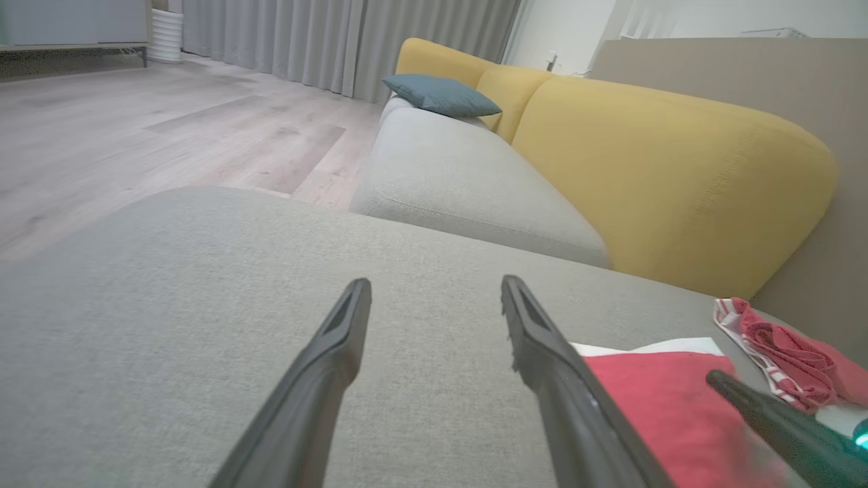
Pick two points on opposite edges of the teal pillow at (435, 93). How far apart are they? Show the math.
Physical size ≈ 65.2 cm
Edge pixels: (382, 79), (501, 111)
Apparent size = √((501 − 382)² + (111 − 79)²) = 123 px
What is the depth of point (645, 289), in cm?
47.7
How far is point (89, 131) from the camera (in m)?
1.194
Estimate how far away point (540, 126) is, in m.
1.320
